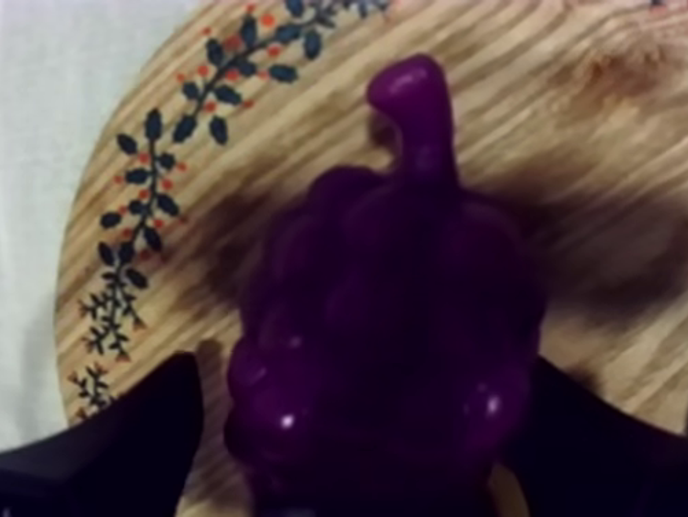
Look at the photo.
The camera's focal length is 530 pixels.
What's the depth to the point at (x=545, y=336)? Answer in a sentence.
The camera sees the point at (x=545, y=336) at a depth of 0.144 m.
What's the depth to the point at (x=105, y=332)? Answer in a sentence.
The camera sees the point at (x=105, y=332) at a depth of 0.162 m.
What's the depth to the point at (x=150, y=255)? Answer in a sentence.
The camera sees the point at (x=150, y=255) at a depth of 0.154 m.
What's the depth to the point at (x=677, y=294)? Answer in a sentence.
The camera sees the point at (x=677, y=294) at a depth of 0.134 m.
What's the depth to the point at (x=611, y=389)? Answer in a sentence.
The camera sees the point at (x=611, y=389) at a depth of 0.143 m.
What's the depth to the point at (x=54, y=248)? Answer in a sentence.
The camera sees the point at (x=54, y=248) at a depth of 0.175 m.
